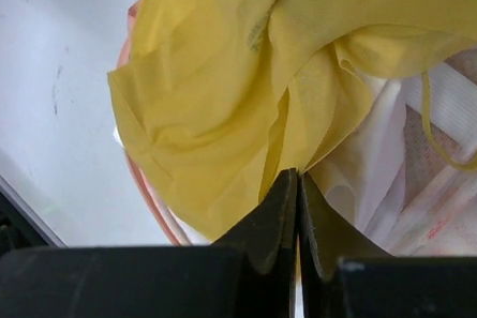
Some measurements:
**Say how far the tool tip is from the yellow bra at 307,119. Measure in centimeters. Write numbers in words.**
two centimetres

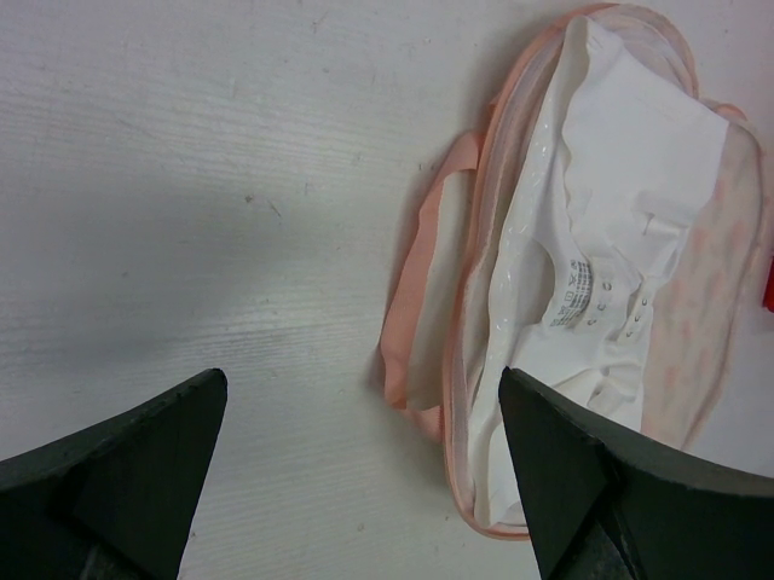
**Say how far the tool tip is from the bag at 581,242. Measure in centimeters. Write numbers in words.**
eighteen centimetres

